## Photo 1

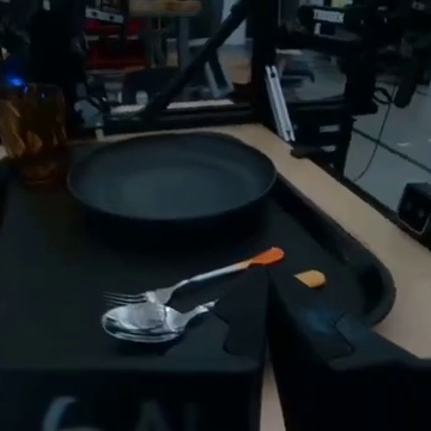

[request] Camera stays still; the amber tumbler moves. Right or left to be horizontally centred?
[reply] right
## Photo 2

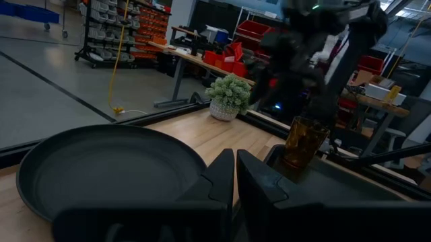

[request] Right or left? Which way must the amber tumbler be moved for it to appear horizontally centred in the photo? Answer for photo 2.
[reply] left
